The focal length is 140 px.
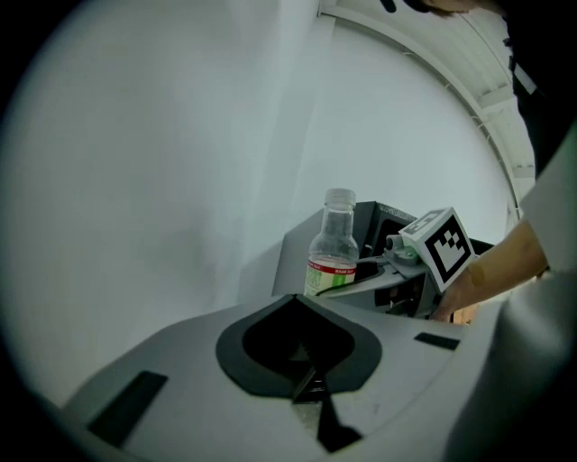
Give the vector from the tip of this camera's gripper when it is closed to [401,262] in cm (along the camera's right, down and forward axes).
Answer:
(12.8, -1.3, 2.8)

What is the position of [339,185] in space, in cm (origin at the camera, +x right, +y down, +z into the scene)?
(23.6, -21.3, 62.5)

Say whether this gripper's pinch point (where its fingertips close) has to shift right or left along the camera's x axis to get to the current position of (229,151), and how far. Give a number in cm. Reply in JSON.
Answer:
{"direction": "left", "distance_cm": 14.5}

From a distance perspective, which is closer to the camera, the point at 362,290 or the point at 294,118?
the point at 362,290

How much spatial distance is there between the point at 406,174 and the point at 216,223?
970 mm

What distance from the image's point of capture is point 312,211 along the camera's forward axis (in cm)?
63.7

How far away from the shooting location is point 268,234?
0.576m

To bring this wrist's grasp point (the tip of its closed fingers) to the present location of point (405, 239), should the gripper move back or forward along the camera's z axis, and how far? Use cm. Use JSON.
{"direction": "forward", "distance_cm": 4.4}

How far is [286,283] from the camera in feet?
2.248

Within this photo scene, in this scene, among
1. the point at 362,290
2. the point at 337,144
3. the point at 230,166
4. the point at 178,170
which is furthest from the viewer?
the point at 337,144

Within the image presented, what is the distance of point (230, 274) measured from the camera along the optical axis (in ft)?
1.467

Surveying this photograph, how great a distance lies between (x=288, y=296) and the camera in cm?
10.0

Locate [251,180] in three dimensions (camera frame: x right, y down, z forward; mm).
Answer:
(-143, -178, 475)

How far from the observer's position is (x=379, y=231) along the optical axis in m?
0.301

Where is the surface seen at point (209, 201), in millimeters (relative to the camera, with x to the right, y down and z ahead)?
(-162, -55, 246)

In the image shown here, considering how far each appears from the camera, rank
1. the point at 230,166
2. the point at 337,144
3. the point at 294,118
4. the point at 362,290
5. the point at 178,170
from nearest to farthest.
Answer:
1. the point at 362,290
2. the point at 178,170
3. the point at 230,166
4. the point at 294,118
5. the point at 337,144

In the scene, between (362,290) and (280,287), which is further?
(280,287)

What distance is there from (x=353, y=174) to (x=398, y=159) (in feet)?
1.117

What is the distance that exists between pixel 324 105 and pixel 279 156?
40.9 cm

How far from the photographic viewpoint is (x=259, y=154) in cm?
46.8

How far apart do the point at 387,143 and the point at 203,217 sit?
3.057 feet

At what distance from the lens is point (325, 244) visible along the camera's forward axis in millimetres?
162

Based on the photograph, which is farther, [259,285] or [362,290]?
[259,285]

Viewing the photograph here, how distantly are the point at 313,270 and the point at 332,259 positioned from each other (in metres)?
0.027

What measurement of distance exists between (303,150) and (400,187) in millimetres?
596

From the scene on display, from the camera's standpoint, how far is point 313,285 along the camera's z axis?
0.160m

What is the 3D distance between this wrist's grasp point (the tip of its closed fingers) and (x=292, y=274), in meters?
0.599
